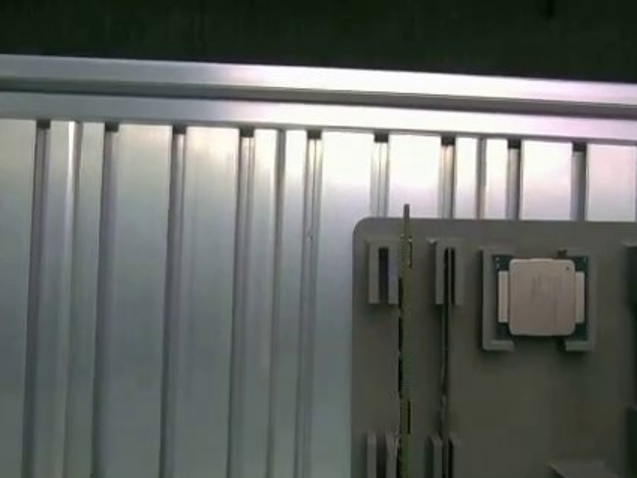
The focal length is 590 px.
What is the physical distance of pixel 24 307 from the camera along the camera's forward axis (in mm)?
358

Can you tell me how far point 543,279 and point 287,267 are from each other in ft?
0.483

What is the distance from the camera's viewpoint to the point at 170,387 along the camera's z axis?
0.347 metres

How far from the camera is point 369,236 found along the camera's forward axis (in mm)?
343

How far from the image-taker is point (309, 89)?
35.9 centimetres

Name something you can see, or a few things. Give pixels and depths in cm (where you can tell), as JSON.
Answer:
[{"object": "square silver processor chip", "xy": [544, 298], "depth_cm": 31.8}, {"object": "grey parts fixture", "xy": [526, 424], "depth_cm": 32.4}, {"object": "ram", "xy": [406, 370]}, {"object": "ribbed metal table", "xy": [122, 342], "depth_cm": 35.1}]

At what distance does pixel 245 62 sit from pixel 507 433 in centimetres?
106.0

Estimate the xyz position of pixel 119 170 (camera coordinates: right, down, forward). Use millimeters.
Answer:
(-116, -40, 362)

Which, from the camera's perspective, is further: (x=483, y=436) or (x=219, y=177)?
(x=219, y=177)

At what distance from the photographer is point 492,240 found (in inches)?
13.29

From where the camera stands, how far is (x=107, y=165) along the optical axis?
365 mm

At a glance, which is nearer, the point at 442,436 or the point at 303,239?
the point at 442,436

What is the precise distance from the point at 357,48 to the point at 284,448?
3.398 ft

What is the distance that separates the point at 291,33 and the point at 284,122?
952 mm

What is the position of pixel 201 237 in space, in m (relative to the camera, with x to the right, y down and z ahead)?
(-0.068, 0.000, 0.355)

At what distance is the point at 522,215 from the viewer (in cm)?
34.3

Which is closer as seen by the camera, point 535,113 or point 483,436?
point 483,436

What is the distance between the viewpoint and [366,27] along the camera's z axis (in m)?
1.240
